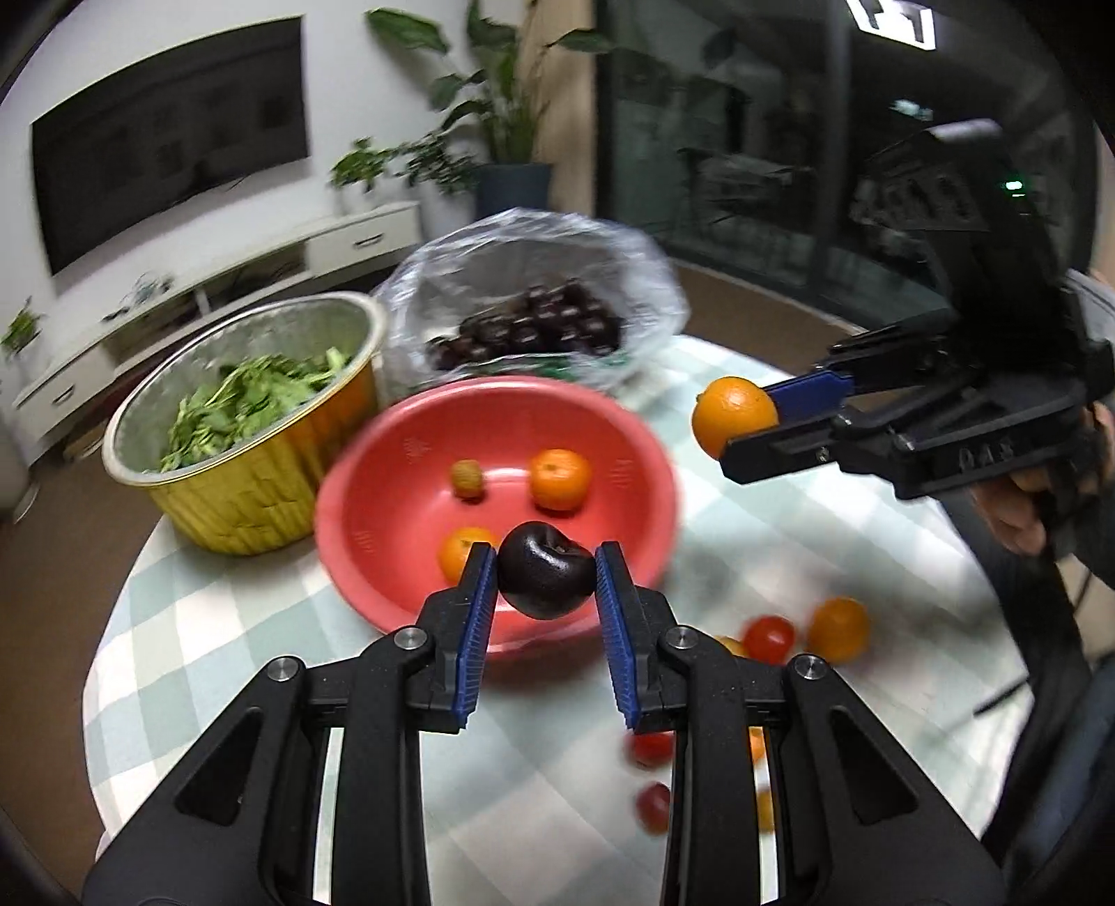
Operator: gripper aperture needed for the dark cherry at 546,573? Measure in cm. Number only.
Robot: 2.9
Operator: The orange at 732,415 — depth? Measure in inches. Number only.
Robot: 6.3
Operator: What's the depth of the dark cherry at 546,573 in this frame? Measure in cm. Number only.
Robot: 11.6
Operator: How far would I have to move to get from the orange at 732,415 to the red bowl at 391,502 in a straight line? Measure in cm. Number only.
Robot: 20.8
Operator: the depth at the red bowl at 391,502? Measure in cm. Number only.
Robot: 26.4
